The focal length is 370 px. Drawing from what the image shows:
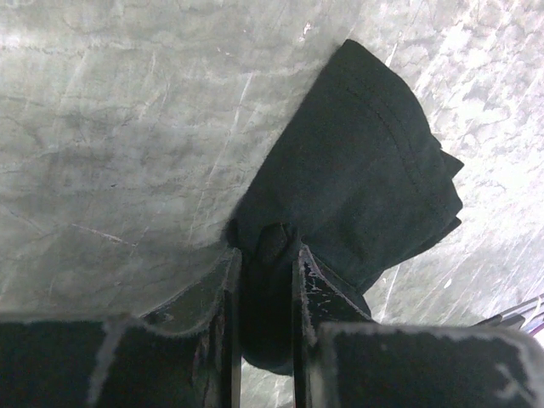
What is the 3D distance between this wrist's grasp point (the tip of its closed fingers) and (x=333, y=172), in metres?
0.042

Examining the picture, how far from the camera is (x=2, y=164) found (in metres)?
0.096

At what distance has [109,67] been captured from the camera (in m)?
0.100

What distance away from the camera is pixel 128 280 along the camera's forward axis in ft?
0.433

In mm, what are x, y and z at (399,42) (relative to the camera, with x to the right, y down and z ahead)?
(55, -70, 156)

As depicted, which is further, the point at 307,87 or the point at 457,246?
the point at 457,246

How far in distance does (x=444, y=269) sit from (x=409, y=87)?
6.94 inches

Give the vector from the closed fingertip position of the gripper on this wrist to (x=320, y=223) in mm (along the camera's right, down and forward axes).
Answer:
(22, -9, 18)

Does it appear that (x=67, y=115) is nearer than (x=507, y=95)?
Yes

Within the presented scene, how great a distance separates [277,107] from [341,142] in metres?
0.033

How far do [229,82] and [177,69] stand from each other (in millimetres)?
18

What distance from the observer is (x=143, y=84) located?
107 mm

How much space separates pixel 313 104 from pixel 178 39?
0.057 m

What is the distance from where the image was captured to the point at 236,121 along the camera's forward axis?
129 mm

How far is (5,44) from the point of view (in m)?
0.087

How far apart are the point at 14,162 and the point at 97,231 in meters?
0.030

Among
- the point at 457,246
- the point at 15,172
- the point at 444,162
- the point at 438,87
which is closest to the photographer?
the point at 15,172

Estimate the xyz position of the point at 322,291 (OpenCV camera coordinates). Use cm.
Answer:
(1.3, 2.2, 9.4)

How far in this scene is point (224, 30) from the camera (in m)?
0.113

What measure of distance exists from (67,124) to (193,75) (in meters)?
0.038

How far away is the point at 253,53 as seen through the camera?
12.2cm

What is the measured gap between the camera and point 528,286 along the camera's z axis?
18.80 inches

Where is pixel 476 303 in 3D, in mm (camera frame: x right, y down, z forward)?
(218, 106, 379)

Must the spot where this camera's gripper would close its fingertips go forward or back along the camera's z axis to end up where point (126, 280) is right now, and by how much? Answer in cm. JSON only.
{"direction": "back", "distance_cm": 1.8}

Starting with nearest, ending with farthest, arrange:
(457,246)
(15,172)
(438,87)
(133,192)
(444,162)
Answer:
(15,172)
(133,192)
(438,87)
(444,162)
(457,246)

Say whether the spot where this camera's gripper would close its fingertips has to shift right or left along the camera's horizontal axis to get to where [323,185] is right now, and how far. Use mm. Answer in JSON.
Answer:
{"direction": "right", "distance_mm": 22}
